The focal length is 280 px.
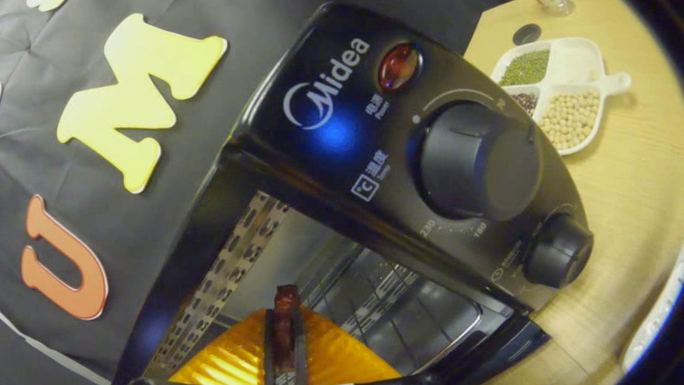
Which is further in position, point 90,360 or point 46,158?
point 90,360

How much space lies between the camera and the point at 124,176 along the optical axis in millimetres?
389

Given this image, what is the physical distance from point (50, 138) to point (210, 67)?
0.399m

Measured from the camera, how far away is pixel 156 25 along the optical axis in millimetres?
361

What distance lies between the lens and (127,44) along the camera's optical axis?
353 mm

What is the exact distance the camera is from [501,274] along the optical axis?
80 millimetres

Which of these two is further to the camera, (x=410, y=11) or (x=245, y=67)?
(x=410, y=11)

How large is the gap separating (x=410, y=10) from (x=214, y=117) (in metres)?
0.476

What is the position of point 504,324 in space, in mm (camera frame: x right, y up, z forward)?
(90, -75, 112)

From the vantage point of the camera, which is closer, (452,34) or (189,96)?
(189,96)

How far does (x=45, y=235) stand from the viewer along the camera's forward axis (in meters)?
0.336

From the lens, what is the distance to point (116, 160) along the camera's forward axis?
38.2 centimetres

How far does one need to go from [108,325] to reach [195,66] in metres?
0.654

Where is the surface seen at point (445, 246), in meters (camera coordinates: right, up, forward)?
(0.028, -0.016, 0.070)

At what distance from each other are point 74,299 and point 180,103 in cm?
55.8

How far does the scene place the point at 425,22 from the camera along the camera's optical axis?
47.2 centimetres

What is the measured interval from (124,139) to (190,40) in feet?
0.793

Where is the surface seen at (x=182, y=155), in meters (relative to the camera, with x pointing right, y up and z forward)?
(-0.259, 0.073, 0.410)

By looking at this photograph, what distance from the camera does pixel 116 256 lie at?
39.2cm

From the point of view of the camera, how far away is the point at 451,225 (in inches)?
2.67

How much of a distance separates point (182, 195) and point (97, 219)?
7.87 inches
